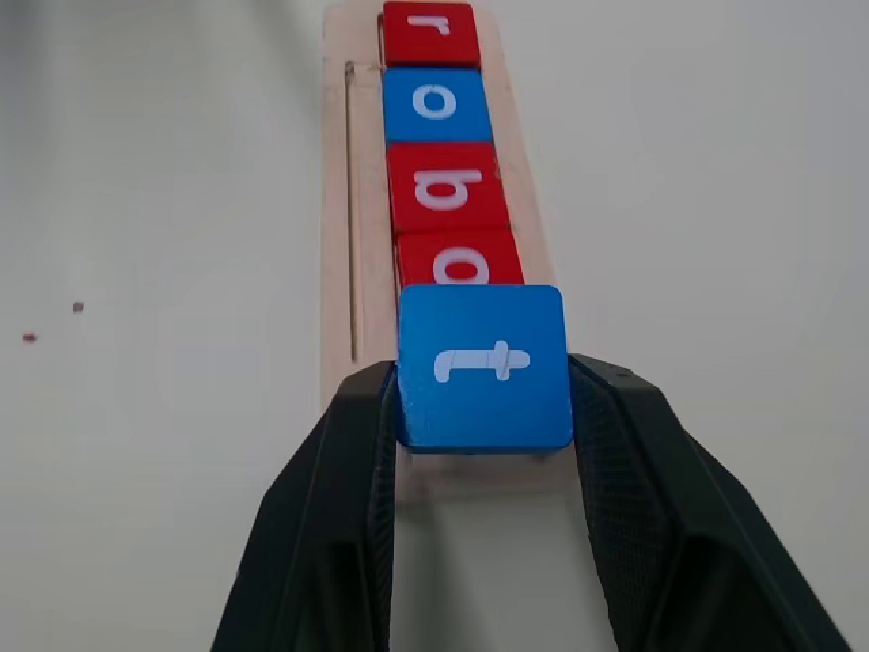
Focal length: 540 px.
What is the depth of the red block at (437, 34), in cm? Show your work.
True span ≈ 3.1 cm
Edge pixels: (383, 33), (475, 35)
Span in the image = √((475 − 383)² + (35 − 33)²) = 92 px
Distance from the camera = focal length × true span ÷ span in the image = 540 × 3.1 ÷ 92 = 18.2 cm
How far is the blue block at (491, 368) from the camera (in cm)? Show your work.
True span ≈ 3.1 cm
Edge pixels: (398, 368), (568, 368)
Span in the image = 568 − 398 = 170 px
Distance from the camera = focal length × true span ÷ span in the image = 540 × 3.1 ÷ 170 = 9.8 cm
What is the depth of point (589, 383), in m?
0.087
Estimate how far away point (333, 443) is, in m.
0.071
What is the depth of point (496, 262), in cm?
14.3
